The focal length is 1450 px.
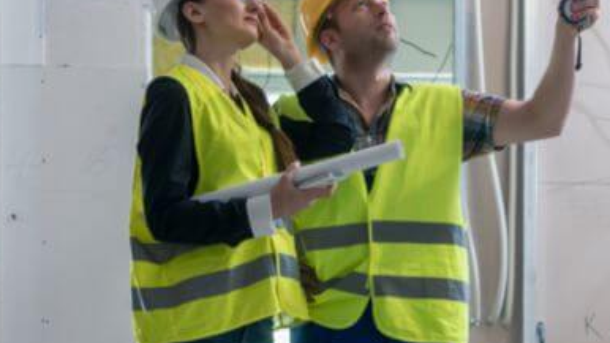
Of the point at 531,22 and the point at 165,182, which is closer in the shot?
the point at 165,182

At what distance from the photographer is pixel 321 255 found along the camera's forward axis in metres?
2.59

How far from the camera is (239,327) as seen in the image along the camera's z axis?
2332mm

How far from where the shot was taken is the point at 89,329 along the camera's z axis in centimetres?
405

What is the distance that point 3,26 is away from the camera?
4117mm

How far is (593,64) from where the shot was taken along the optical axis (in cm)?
426

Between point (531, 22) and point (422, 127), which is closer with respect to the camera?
point (422, 127)

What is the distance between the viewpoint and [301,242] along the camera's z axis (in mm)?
2628

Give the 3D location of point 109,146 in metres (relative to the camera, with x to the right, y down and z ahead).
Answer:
(-0.55, -0.07, 4.11)

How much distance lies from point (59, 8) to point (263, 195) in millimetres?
2058

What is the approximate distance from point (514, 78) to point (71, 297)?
1405 mm

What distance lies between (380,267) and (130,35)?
1.82 meters

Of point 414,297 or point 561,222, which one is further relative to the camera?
point 561,222

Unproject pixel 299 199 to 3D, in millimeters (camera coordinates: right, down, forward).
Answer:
(-8, 44, 2255)

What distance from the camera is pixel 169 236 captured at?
7.45 ft

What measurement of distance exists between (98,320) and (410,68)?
415 cm

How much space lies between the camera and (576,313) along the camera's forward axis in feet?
13.7

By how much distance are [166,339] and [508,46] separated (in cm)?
218

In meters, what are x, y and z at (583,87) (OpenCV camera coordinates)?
(0.82, -0.25, 4.25)

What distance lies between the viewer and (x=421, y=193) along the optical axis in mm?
2602

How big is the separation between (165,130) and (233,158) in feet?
0.43
